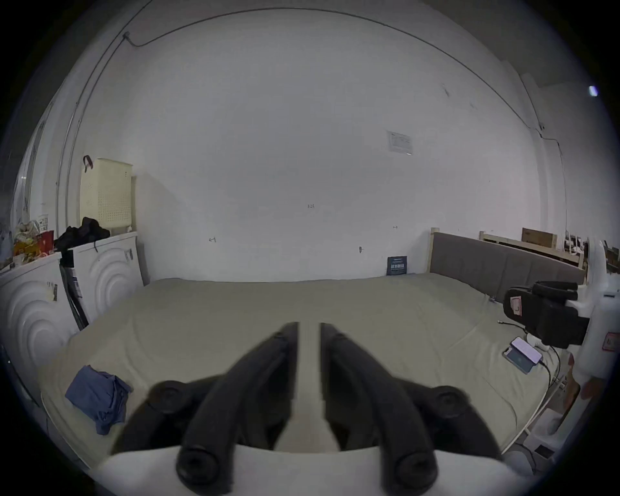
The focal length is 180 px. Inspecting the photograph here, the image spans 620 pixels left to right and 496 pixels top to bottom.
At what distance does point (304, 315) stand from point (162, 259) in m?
1.117

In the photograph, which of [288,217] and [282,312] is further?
[288,217]

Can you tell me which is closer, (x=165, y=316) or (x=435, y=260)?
(x=165, y=316)

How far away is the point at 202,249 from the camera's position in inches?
42.39

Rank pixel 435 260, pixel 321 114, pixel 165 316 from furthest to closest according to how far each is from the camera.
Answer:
pixel 435 260 > pixel 321 114 > pixel 165 316

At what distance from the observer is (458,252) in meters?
0.929

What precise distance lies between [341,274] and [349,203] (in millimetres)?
473

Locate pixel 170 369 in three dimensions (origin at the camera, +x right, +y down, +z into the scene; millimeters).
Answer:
(-395, 341, 339)

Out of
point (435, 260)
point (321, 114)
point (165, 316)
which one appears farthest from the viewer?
point (435, 260)

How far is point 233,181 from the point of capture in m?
1.029

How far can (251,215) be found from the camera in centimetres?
108.3

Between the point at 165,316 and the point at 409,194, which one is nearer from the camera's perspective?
the point at 165,316

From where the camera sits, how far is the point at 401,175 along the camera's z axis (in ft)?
3.762

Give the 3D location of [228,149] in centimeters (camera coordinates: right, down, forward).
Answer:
(-52.1, -63.3, 98.4)

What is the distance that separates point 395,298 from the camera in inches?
32.92

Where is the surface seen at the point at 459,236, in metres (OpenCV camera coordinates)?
(0.957, -0.077, 0.922)

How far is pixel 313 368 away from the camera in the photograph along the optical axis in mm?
431

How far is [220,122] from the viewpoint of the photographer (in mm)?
935

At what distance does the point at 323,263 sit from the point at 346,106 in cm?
111.8

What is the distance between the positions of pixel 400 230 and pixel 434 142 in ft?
2.776

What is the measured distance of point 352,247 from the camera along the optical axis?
1.196 metres

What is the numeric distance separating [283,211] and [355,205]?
18.28 inches

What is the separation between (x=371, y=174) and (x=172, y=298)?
4.636 ft
